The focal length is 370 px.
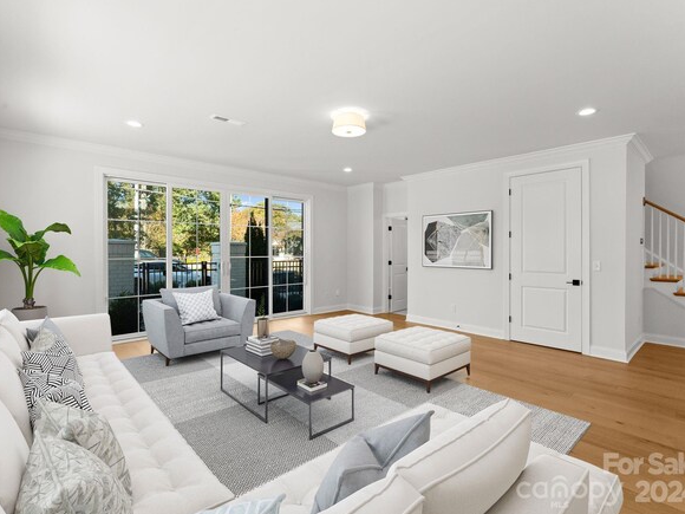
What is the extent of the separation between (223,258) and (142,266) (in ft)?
3.79

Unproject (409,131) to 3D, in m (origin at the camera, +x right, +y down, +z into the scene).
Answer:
(0.73, -1.37, 4.04)

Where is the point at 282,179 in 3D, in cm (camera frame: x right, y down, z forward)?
(-105, -137, 652)

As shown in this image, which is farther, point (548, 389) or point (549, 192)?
point (549, 192)

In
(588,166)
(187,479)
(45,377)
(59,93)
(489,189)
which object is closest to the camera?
(187,479)

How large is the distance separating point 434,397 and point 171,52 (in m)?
3.28

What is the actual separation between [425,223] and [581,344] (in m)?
2.76

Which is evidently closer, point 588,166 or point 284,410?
point 284,410

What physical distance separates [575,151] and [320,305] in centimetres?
479

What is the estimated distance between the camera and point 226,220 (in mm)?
5897

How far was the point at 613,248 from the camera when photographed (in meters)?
4.22

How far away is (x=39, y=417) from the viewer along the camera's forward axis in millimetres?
1258

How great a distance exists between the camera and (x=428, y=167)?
5692 mm

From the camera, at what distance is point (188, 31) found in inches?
89.2

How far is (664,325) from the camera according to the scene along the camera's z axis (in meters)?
4.92

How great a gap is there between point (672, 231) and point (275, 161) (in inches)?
226

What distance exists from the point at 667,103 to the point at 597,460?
3.06 metres

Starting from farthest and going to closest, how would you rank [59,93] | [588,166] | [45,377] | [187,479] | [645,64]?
[588,166], [59,93], [645,64], [45,377], [187,479]

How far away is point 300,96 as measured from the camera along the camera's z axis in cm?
317

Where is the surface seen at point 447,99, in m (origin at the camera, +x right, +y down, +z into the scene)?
(0.91, -1.36, 3.19)

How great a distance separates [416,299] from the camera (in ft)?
20.5

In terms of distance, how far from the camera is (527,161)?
4892mm

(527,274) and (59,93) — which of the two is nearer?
(59,93)
